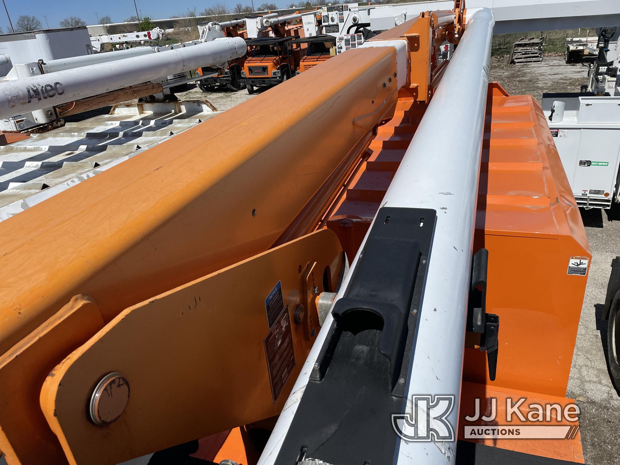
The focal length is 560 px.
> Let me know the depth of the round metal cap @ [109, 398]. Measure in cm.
Approx. 92.0 cm.
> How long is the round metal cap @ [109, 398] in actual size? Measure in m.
Approx. 0.090 m.
